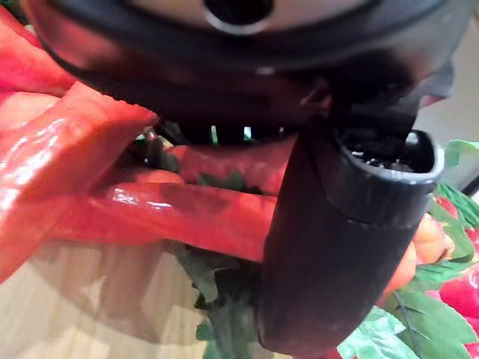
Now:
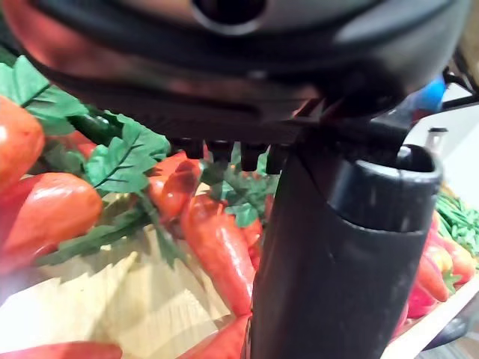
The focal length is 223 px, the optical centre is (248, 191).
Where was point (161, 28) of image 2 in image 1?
on the gripper
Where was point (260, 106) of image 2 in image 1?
on the gripper
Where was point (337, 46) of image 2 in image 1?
on the gripper
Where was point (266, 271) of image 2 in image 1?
on the gripper
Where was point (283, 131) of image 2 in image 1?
on the gripper
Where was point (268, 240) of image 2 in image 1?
on the gripper
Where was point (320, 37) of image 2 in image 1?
on the gripper
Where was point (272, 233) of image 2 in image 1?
on the gripper
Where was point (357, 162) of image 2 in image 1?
on the gripper
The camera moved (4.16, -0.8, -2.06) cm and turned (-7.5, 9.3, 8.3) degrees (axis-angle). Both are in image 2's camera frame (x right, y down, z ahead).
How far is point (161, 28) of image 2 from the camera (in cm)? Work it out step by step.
Same point in image 1: it moves with the camera, so can't triangulate
Depth ≈ 3.8 cm
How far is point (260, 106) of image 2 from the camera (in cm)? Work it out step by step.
Same point in image 1: it moves with the camera, so can't triangulate
Depth ≈ 5.2 cm
